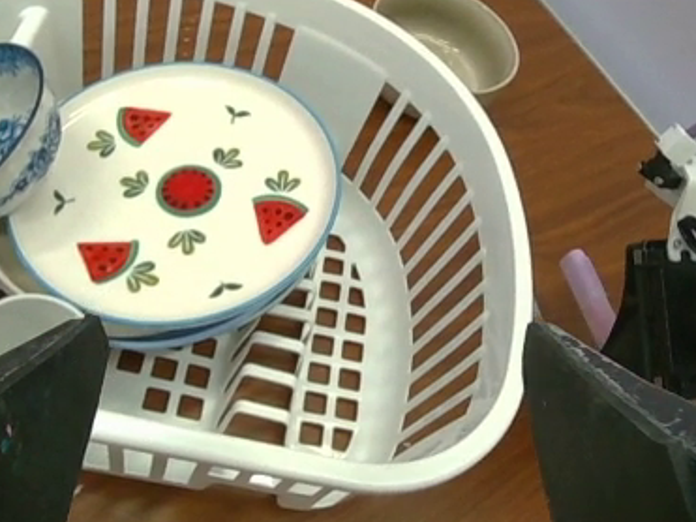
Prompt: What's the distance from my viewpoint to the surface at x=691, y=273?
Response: 440 millimetres

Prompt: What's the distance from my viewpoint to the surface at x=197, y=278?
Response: 429 millimetres

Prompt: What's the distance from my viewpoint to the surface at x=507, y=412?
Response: 354 millimetres

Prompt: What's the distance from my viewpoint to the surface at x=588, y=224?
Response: 672 millimetres

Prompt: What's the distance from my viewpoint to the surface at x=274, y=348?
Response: 498 millimetres

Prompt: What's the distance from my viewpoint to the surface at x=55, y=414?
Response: 124 millimetres

